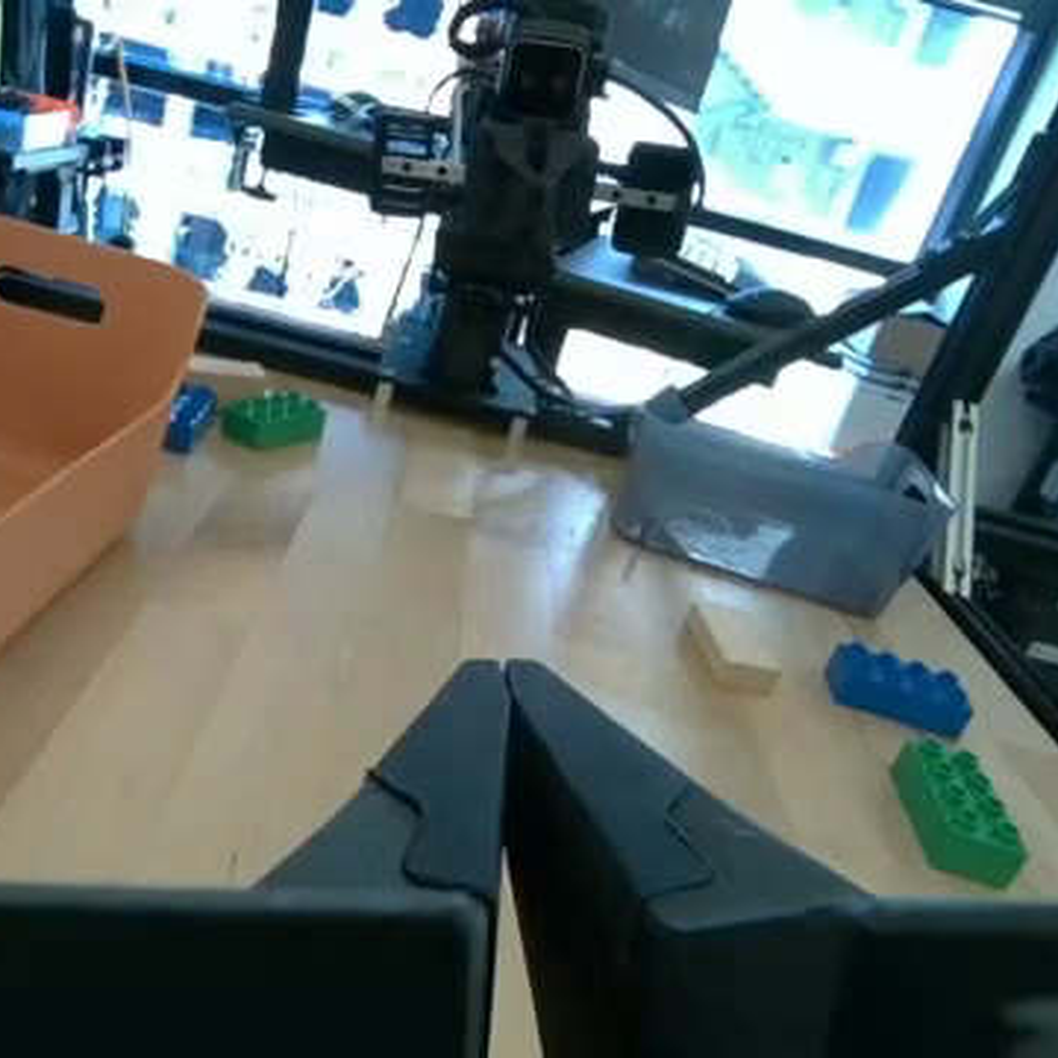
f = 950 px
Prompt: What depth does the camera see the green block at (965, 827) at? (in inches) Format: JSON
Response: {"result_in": 15}

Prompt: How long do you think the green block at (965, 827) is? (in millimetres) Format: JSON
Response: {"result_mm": 66}

